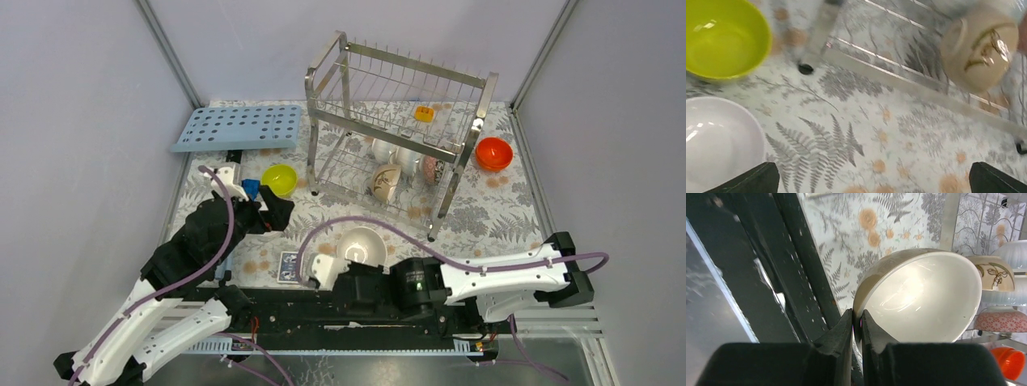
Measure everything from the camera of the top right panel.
- Quick one: depth of the spot at pixel (688, 138)?
- approx. 36.1 cm
- Quick one: depth of the yellow-green bowl @ (715, 34)?
- approx. 42.5 cm
- Quick one: depth of the white bowl @ (703, 147)?
- approx. 36.9 cm
- Quick one: depth of the spot at pixel (728, 128)?
- approx. 37.9 cm
- Quick one: depth of the spot at pixel (931, 14)?
- approx. 58.3 cm
